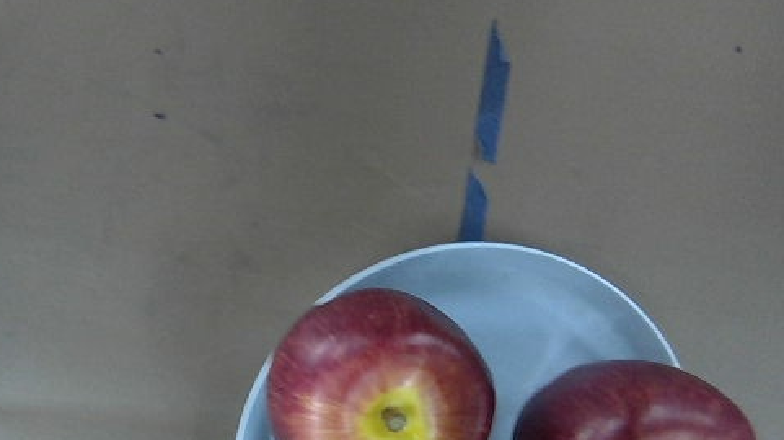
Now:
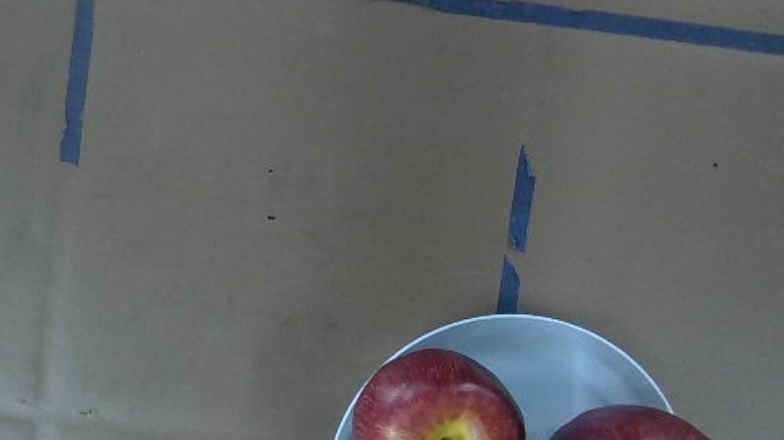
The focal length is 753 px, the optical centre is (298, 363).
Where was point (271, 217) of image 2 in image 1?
[160, 115]
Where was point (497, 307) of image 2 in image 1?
[459, 233]
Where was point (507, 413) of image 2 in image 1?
[473, 373]
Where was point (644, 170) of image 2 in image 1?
[647, 55]
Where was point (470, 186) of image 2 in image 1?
[422, 74]
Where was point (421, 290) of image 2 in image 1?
[359, 214]
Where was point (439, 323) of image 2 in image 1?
[383, 255]
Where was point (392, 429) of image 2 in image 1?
[315, 399]
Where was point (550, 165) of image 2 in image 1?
[526, 47]
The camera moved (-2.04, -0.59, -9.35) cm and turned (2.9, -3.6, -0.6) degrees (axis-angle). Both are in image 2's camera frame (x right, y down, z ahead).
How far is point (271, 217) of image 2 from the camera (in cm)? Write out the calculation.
In image 1: (160, 115)
Lens distortion: small
With the camera's turn undone = (160, 115) rotated by (-2.9, 3.6, 0.6) degrees = (212, 158)
Disparity in x = 212 − 271 = -59 px
Pixels from centre = 212 − 298 = -86 px
Depth = (focal length × move right − pixels from centre × move ahead) ÷ disparity = (753 × (-2.04) − (-86) × (-9.35)) ÷ (-59) = (-1536.12 − 804.1) ÷ (-59) = -2340.22 ÷ (-59) = 39.7 cm
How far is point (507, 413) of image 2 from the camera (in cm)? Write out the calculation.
In image 1: (473, 373)
Lens distortion: small
With the camera's turn undone = (473, 373) rotated by (-2.9, 3.6, 0.6) degrees = (524, 414)
Disparity in x = 524 − 507 = 17 px
Pixels from centre = 524 − 298 = 226 px
Depth = (focal length × move right − pixels from centre × move ahead) ÷ disparity = (753 × (-2.04) − 226 × (-9.35)) ÷ 17 = (-1536.12 − (-2113.1)) ÷ 17 = 576.98 ÷ 17 = 33.9 cm
